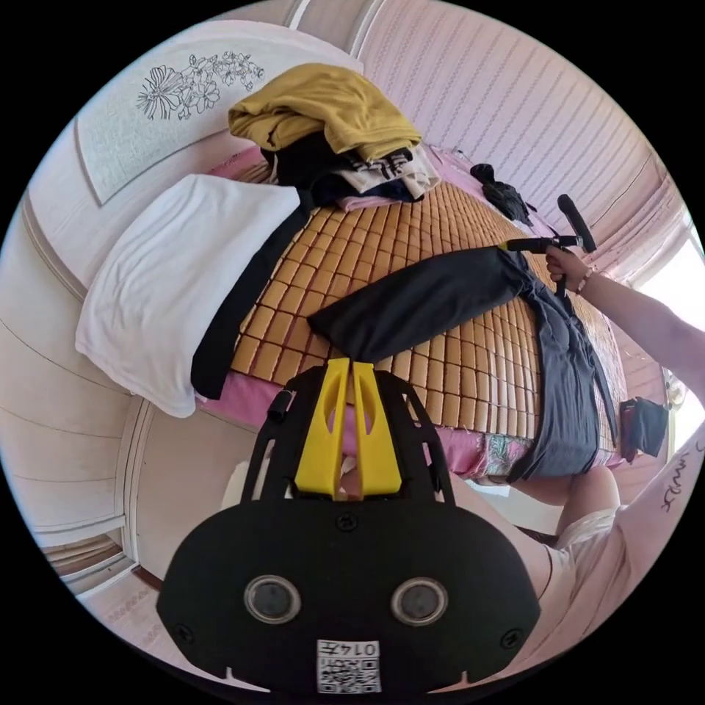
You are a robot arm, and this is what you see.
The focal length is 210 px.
- what is distance of pixel (x=447, y=396) to the camera
Tell me briefly.
- 22.0 centimetres.
- Is it pixel (x=535, y=350) or pixel (x=377, y=180) that's farther from the camera? Tell me briefly.
- Looks like pixel (x=535, y=350).
- Depth reading at pixel (x=389, y=314)? Tell me briefly.
- Depth: 22.8 centimetres.
- Am I right that pixel (x=429, y=200) is closer to the camera than pixel (x=425, y=180), or not? Return a boolean.
- False
- Distance, pixel (x=535, y=306) to pixel (x=389, y=314)? Tell me briefly.
- Straight line: 35.6 centimetres.
